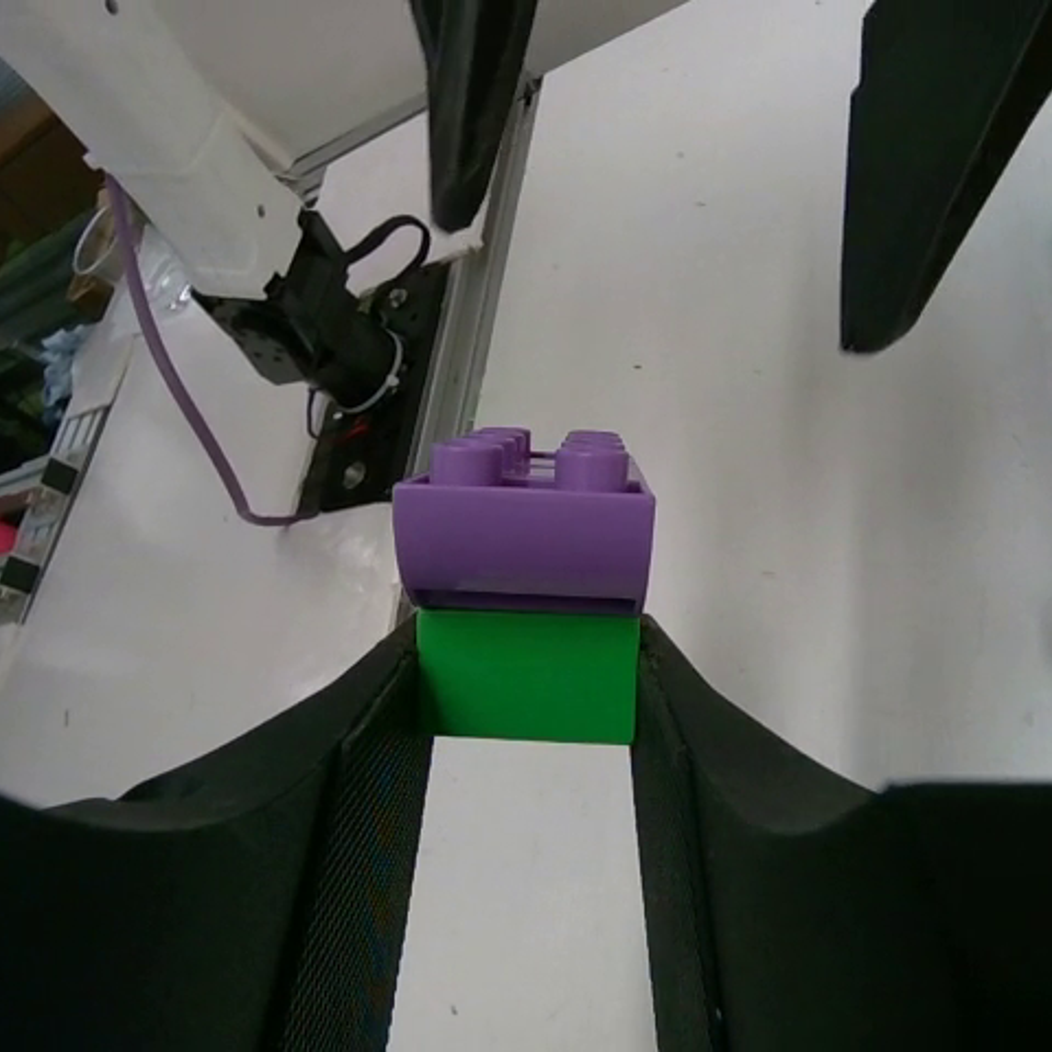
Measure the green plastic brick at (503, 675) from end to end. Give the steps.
True size ~ 3.1 cm
Edge pixels: (421, 672), (634, 681)
Apparent size = sqrt((634 - 421)**2 + (681 - 672)**2) = 213 px
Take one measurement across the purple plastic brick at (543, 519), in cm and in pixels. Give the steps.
True size ~ 3.1 cm
Edge pixels: (392, 514), (651, 524)
Apparent size = sqrt((651 - 392)**2 + (524 - 514)**2) = 259 px
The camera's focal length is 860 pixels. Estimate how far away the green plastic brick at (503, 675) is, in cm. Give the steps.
Distance from the camera = focal length * true size / apparent size = 860 * 3.1 / 213 = 12.5 cm
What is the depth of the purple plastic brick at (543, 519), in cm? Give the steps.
Distance from the camera = focal length * true size / apparent size = 860 * 3.1 / 259 = 10.3 cm
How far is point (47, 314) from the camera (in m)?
3.439
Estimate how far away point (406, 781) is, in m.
0.117
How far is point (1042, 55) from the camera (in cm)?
12.1
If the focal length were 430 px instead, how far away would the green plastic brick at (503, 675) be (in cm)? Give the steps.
Distance from the camera = focal length * true size / apparent size = 430 * 3.1 / 213 = 6.3 cm
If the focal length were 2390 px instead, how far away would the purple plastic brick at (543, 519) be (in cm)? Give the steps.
Distance from the camera = focal length * true size / apparent size = 2390 * 3.1 / 259 = 28.6 cm
